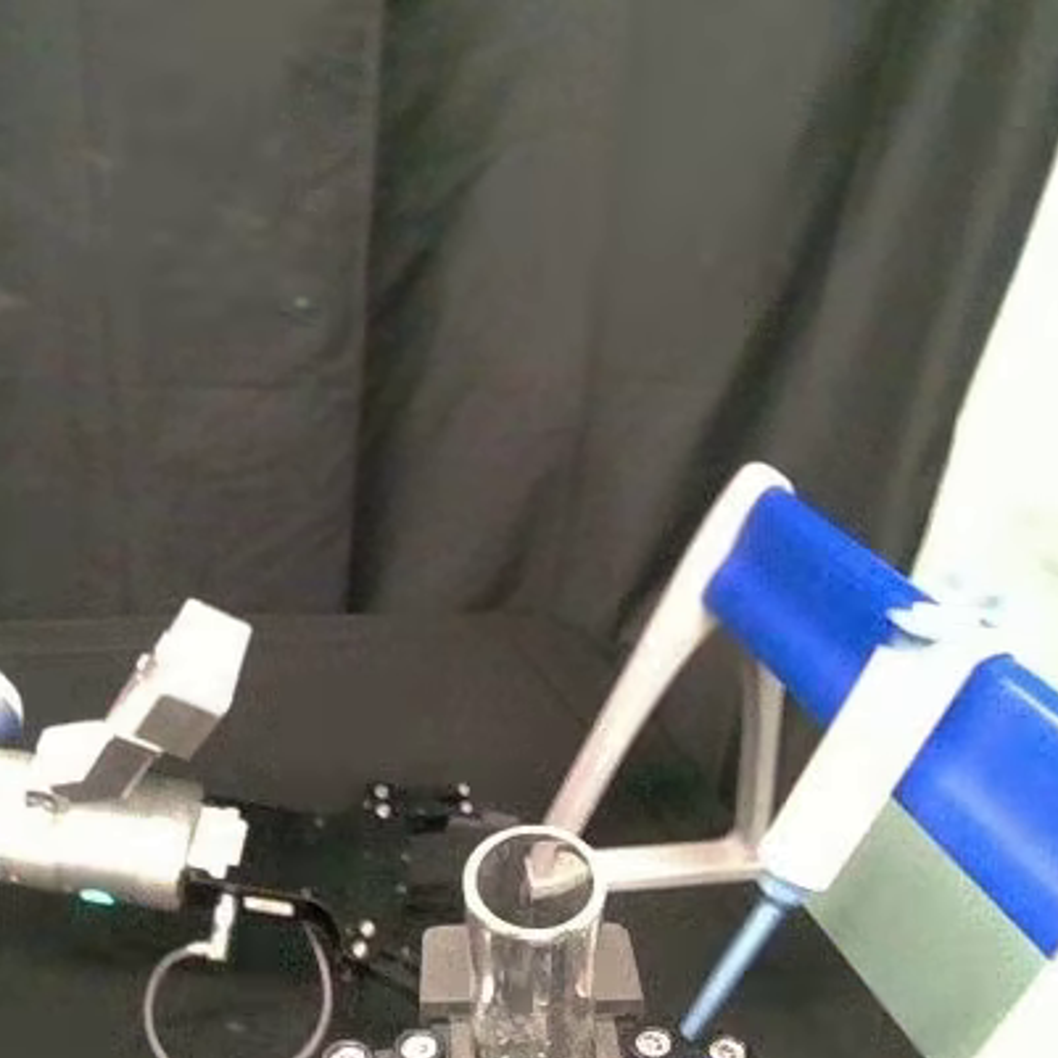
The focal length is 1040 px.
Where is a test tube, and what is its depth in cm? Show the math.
Pixel: (558, 1022)
Edge pixels: (473, 997), (592, 997)
Apparent size = 592 − 473 = 119 px
True size ≈ 1.8 cm
Depth = focal length × true size ÷ apparent size = 1040 × 1.8 ÷ 119 = 15.7 cm
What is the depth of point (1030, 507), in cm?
79.9
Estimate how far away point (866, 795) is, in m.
0.40
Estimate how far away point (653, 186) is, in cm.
75.3
